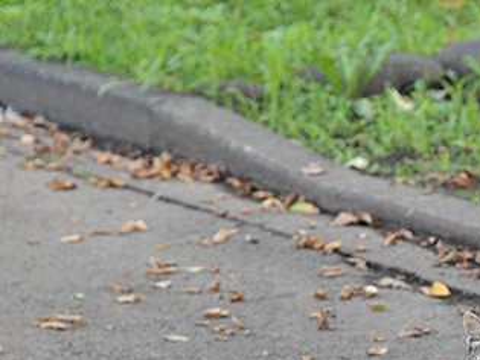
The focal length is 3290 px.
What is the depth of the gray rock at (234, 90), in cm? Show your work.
Opposite edges: (198, 86), (263, 94)
Physical span ≈ 41.1 cm
Span in pixels = √((263 - 198)² + (94 - 86)²) = 65 px
Depth = focal length · physical span / span in pixels = 3290 · 41.1 / 65 = 2080.3 cm
